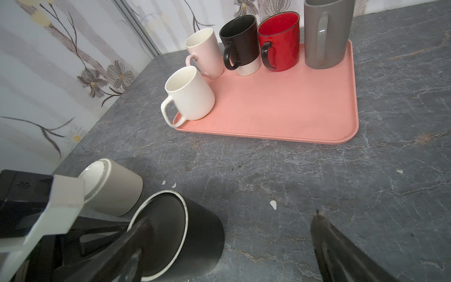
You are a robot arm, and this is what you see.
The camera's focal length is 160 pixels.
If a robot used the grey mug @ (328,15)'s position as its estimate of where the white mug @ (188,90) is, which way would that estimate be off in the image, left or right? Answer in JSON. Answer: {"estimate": "right"}
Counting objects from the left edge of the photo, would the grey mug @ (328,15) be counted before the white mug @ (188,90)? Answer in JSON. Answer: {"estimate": "no"}
